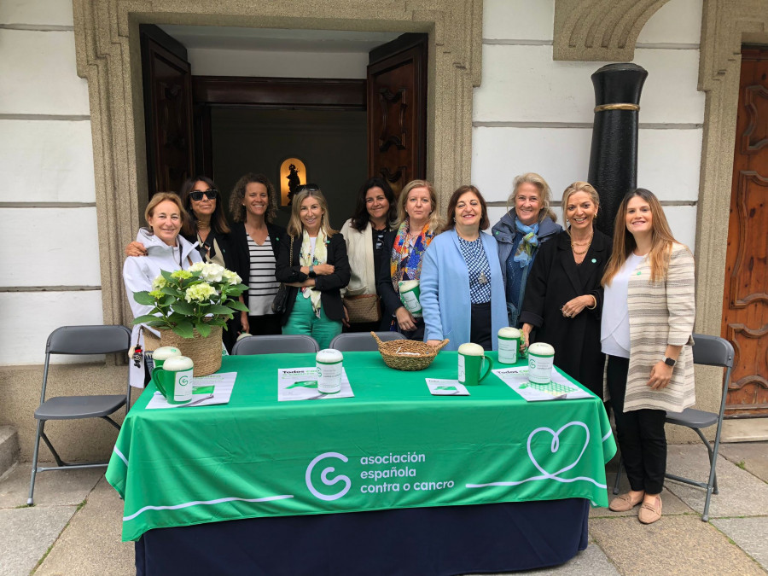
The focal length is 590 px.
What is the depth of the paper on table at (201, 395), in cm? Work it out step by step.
Edges: (152, 396), (233, 388)
Actual size ≈ 34.5 cm
Size in the image = √((233 - 152)² + (396 - 388)²) = 81 px
Distance from the camera = focal length · actual size / size in the image = 590 · 34.5 / 81 = 251.3 cm
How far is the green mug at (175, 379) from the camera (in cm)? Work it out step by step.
Edges: (173, 356), (173, 404)
Actual size ≈ 19.1 cm
Size in the image = 404 - 356 = 48 px
Distance from the camera = focal length · actual size / size in the image = 590 · 19.1 / 48 = 234.8 cm
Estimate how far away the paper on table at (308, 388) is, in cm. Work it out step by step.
Edges: (277, 385), (349, 382)
Actual size ≈ 31.4 cm
Size in the image = √((349 - 277)² + (385 - 382)²) = 72 px
Distance from the camera = focal length · actual size / size in the image = 590 · 31.4 / 72 = 257.3 cm
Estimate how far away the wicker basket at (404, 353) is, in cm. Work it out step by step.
Edges: (371, 335), (448, 342)
Actual size ≈ 36.9 cm
Size in the image = √((448 - 371)² + (342 - 335)²) = 77 px
Distance from the camera = focal length · actual size / size in the image = 590 · 36.9 / 77 = 282.7 cm
